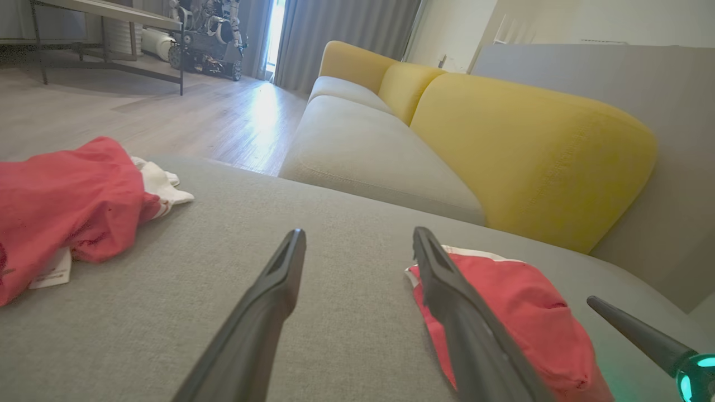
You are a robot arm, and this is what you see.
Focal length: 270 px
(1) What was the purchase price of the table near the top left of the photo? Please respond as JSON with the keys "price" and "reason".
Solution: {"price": null, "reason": "The price of the table cannot be determined from the photo."}
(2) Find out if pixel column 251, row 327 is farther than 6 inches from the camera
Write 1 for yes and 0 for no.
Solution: 0
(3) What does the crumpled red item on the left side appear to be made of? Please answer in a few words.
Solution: Soft fabric.
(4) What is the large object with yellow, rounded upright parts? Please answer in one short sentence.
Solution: It is a sofa with a yellow backrest.
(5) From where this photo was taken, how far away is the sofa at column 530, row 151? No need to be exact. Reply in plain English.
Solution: The camera is 28 inches from the sofa at column 530, row 151.
